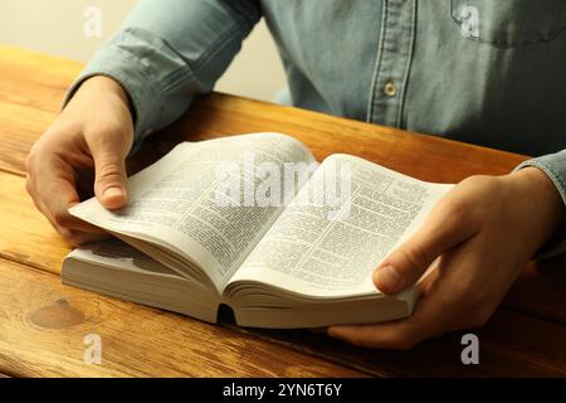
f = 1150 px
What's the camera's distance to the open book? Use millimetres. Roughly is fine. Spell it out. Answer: Seven hundred ninety-four millimetres
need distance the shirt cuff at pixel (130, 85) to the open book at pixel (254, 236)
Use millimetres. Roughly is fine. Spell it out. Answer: Two hundred thirteen millimetres
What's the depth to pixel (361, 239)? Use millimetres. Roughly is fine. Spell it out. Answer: Seven hundred seventy-seven millimetres
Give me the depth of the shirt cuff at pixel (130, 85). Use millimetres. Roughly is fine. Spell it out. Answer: Nine hundred thirty-six millimetres
